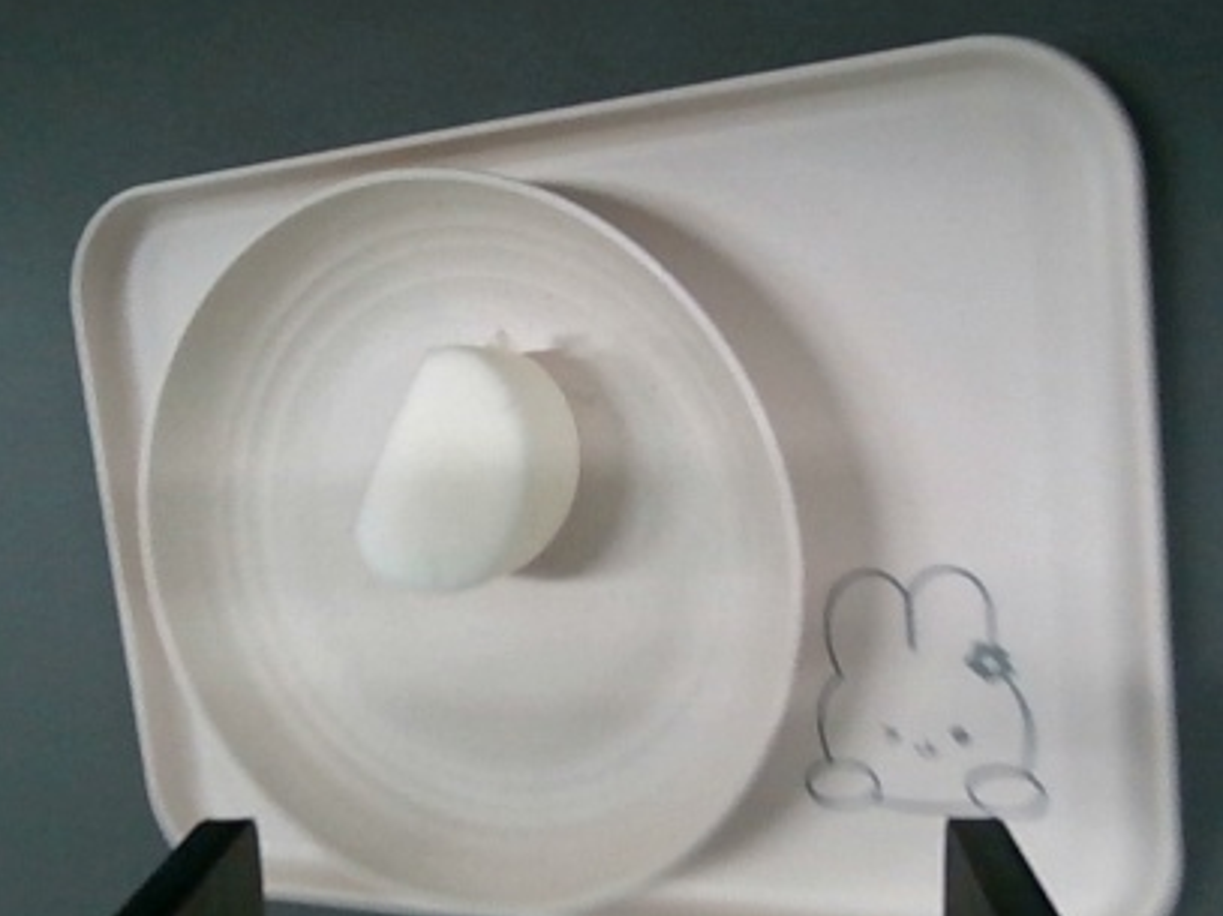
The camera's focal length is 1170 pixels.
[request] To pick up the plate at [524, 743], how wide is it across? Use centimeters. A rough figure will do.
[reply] roughly 20 cm
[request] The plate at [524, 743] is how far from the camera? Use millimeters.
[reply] The camera is 329 mm from the plate at [524, 743].
